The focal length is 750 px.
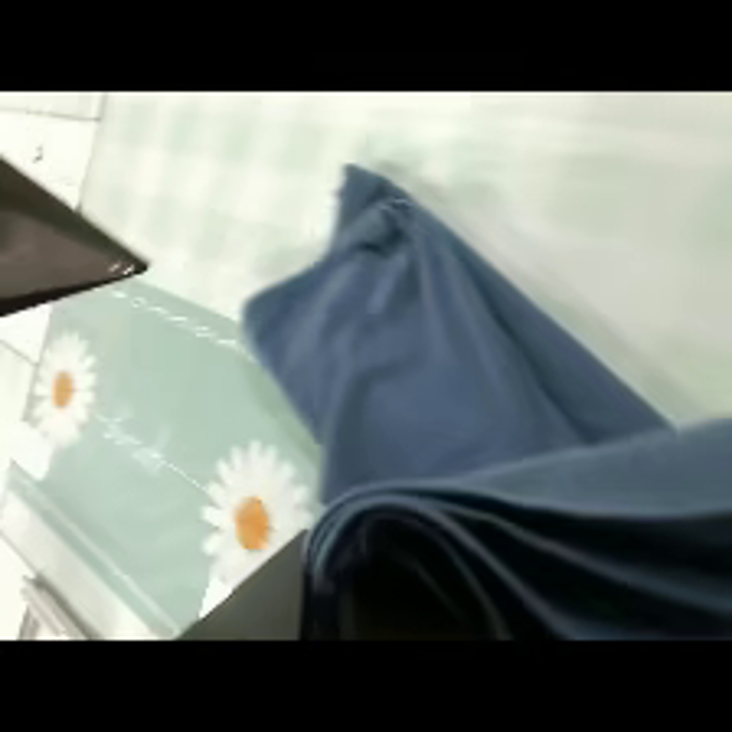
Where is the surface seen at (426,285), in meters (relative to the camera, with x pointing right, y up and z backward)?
(0.065, 0.072, -0.445)

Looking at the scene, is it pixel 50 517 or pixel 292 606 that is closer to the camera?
pixel 292 606

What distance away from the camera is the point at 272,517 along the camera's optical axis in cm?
53.4

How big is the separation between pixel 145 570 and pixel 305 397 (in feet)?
0.820

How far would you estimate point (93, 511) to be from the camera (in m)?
0.708

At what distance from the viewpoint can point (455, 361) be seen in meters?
0.421

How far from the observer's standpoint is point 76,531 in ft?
2.380

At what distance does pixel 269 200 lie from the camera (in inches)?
22.52

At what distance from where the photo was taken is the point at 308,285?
0.513 m

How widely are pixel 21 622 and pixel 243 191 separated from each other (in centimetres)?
48.9

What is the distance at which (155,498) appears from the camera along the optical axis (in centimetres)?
64.2

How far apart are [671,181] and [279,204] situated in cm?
28.6

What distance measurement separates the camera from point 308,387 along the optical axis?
492 millimetres

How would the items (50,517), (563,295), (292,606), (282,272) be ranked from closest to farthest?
(292,606) → (563,295) → (282,272) → (50,517)

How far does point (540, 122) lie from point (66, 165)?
0.572 meters

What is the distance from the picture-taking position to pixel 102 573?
686mm

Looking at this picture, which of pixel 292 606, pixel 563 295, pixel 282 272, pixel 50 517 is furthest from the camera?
pixel 50 517

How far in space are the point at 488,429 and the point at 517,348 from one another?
1.89 inches

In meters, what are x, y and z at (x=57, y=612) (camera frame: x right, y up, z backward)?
(-0.253, -0.200, -0.728)

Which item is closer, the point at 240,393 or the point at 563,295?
the point at 563,295

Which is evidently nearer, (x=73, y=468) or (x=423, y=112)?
(x=423, y=112)

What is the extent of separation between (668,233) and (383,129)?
0.211 metres

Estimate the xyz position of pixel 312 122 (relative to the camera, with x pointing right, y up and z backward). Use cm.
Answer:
(-0.4, 20.8, -54.8)
